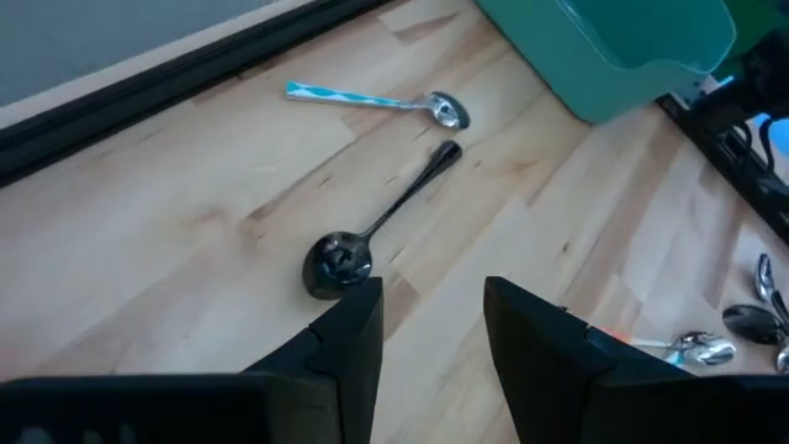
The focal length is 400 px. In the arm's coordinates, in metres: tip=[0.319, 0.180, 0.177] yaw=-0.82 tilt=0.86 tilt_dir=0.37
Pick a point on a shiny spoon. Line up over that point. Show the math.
Shiny spoon: at (338, 260)
Where the gripper would land: (305, 360)
Gap right in the picture ~ 0.011 m
Gap up in the picture ~ 0.062 m
Picture right, in the arm's axes = (cos(yaw), sin(yaw)) = (cos(-0.82), sin(-0.82)) = (0.682, -0.731)
Picture up, in the arm's axes = (-sin(yaw), cos(yaw)) = (0.731, 0.682)
Move = gap right * picture right + gap up * picture up = 0.011 * (0.682, -0.731) + 0.062 * (0.731, 0.682) = (0.053, 0.034) m
New position = tip + move = (0.319, 0.180) + (0.053, 0.034) = (0.372, 0.214) m
Length of the move = sqrt(0.053**2 + 0.034**2) = 0.063 m
Lined up before the move (within 0.02 m)? 0.063 >= 0.02, so no
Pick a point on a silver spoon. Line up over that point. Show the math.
Silver spoon: at (450, 115)
Where the gripper would land: (305, 360)
Gap right in the picture ~ 0.115 m
Gap up in the picture ~ 0.229 m
Picture right, in the arm's axes = (cos(yaw), sin(yaw)) = (cos(-0.82), sin(-0.82)) = (0.682, -0.731)
Picture up, in the arm's axes = (-sin(yaw), cos(yaw)) = (0.731, 0.682)
Move = gap right * picture right + gap up * picture up = 0.115 * (0.682, -0.731) + 0.229 * (0.731, 0.682) = (0.246, 0.072) m
New position = tip + move = (0.319, 0.180) + (0.246, 0.072) = (0.565, 0.252) m
Length of the move = sqrt(0.246**2 + 0.072**2) = 0.256 m
Lined up before the move (within 0.02 m)? 0.256 >= 0.02, so no
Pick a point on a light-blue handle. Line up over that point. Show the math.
Light-blue handle: at (300, 91)
Where the gripper would land: (305, 360)
Gap right in the picture ~ -0.028 m
Gap up in the picture ~ 0.205 m
Picture right, in the arm's axes = (cos(yaw), sin(yaw)) = (cos(-0.82), sin(-0.82)) = (0.682, -0.731)
Picture up, in the arm's axes = (-sin(yaw), cos(yaw)) = (0.731, 0.682)
Move = gap right * picture right + gap up * picture up = -0.028 * (0.682, -0.731) + 0.205 * (0.731, 0.682) = (0.131, 0.160) m
New position = tip + move = (0.319, 0.180) + (0.131, 0.160) = (0.450, 0.340) m
Length of the move = sqrt(0.131**2 + 0.160**2) = 0.207 m
Lined up before the move (within 0.02 m)? 0.207 >= 0.02, so no
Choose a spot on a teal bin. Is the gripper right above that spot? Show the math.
Teal bin: at (562, 30)
Where the gripper would land: (305, 360)
Gap right in the picture ~ 0.221 m
Gap up in the picture ~ 0.331 m
Picture right, in the arm's axes = (cos(yaw), sin(yaw)) = (cos(-0.82), sin(-0.82)) = (0.682, -0.731)
Picture up, in the arm's axes = (-sin(yaw), cos(yaw)) = (0.731, 0.682)
Move = gap right * picture right + gap up * picture up = 0.221 * (0.682, -0.731) + 0.331 * (0.731, 0.682) = (0.393, 0.064) m
New position = tip + move = (0.319, 0.180) + (0.393, 0.064) = (0.712, 0.244) m
Length of the move = sqrt(0.393**2 + 0.064**2) = 0.398 m
Lined up (within 0.02 m)? 0.398 >= 0.02, so no
